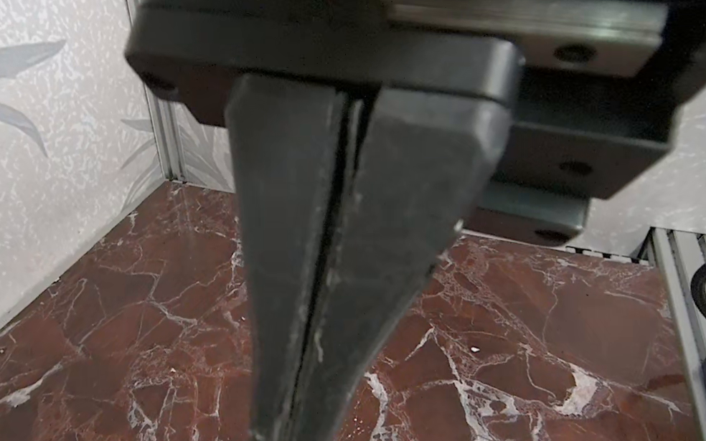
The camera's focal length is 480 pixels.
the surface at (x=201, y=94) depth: 0.10 metres.
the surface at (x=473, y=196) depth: 0.08 metres.
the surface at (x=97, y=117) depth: 0.69 metres.
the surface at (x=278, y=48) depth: 0.09 metres.
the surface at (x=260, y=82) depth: 0.08 metres.
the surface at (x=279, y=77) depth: 0.09 metres.
